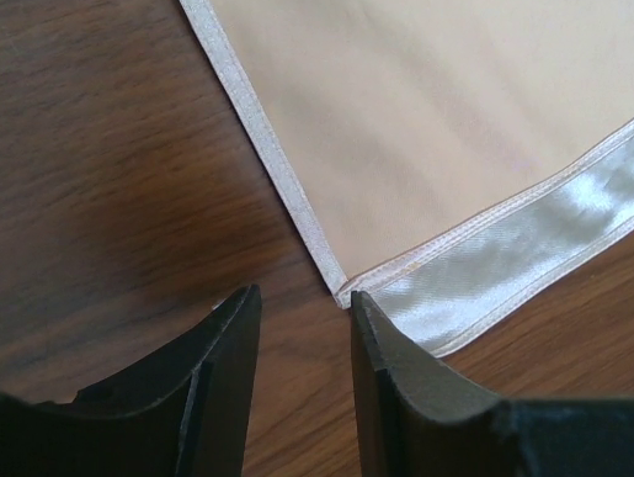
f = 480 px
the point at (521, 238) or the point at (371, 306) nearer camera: the point at (371, 306)
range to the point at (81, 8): 5.2 inches
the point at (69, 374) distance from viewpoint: 6.7 inches
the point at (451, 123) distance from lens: 7.2 inches
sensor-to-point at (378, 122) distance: 6.8 inches
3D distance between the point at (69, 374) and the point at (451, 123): 6.5 inches
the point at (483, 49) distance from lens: 6.9 inches
